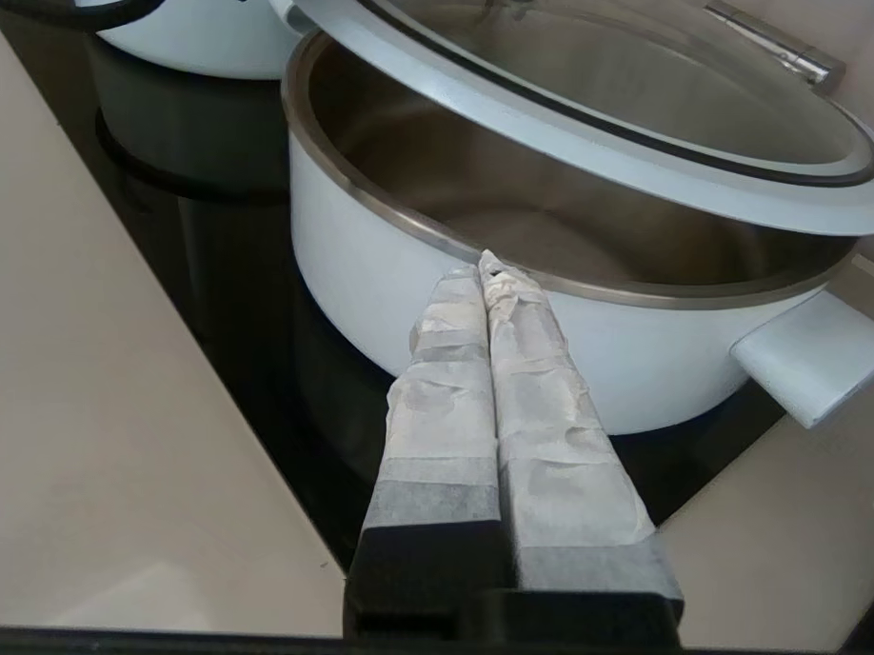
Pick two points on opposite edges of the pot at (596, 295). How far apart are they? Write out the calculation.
Actual span ≈ 26.6 cm
Edge pixels: (291, 178), (849, 393)
Span in pixels = √((849 − 291)² + (393 − 178)²) = 598 px
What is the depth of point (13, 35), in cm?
53.7
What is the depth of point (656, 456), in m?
0.30
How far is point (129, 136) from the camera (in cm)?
44.7
